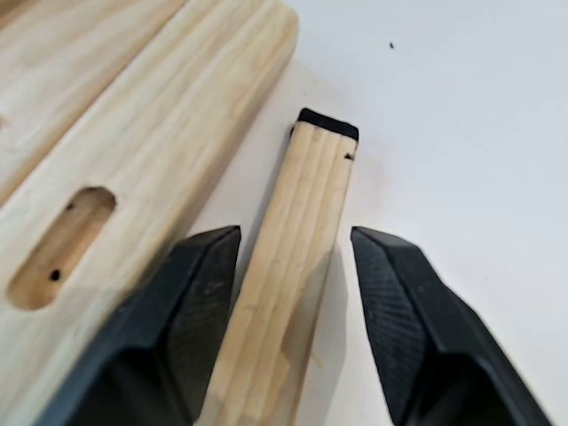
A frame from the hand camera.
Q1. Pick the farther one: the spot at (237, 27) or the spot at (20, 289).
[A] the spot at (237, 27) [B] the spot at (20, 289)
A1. [A] the spot at (237, 27)

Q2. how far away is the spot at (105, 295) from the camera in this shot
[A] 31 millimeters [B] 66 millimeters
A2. [B] 66 millimeters

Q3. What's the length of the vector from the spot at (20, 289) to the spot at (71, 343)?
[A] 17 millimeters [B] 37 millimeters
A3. [A] 17 millimeters

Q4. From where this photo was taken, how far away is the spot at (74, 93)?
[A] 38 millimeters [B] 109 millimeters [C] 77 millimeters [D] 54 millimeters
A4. [C] 77 millimeters

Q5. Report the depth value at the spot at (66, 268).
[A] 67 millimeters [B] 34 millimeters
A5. [A] 67 millimeters

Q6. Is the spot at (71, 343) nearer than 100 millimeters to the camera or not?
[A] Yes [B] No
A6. [A] Yes

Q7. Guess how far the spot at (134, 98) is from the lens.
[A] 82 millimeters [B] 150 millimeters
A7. [A] 82 millimeters

